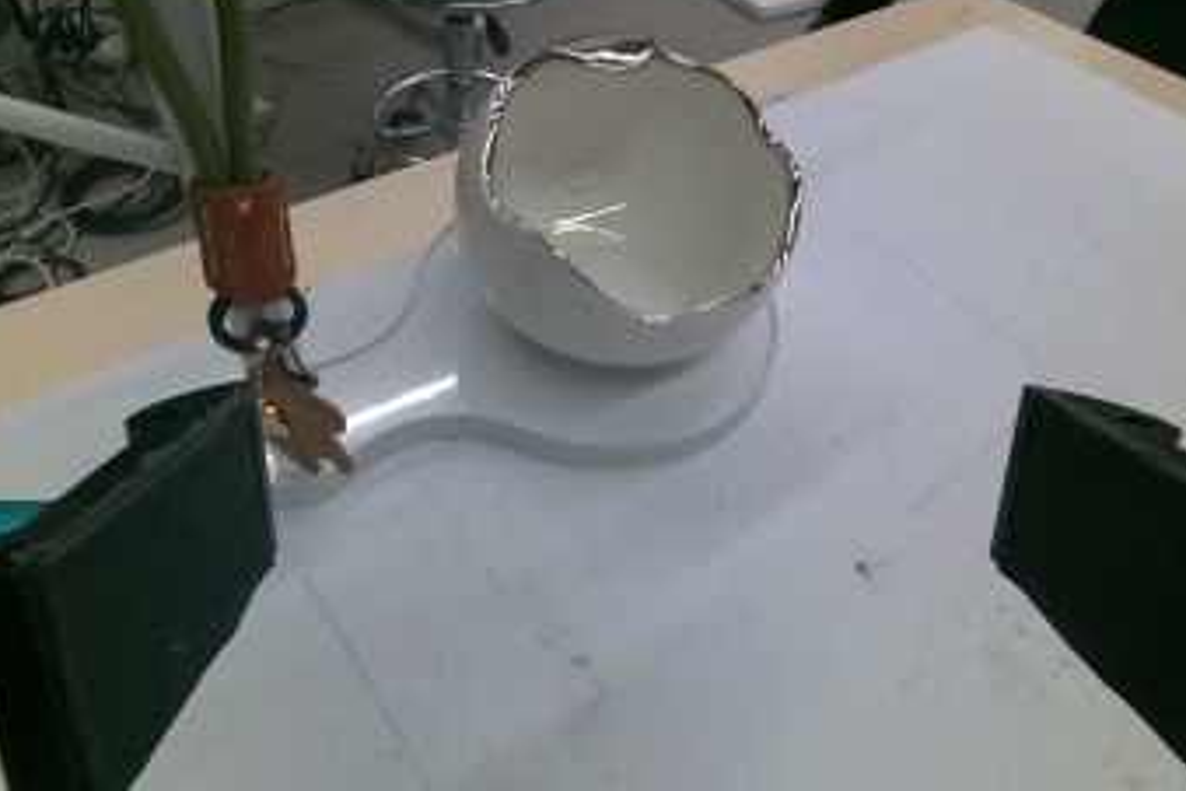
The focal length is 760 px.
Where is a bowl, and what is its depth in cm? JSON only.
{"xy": [631, 187], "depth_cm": 34.8}
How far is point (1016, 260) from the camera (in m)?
0.419
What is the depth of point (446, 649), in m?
0.256
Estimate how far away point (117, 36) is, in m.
1.644
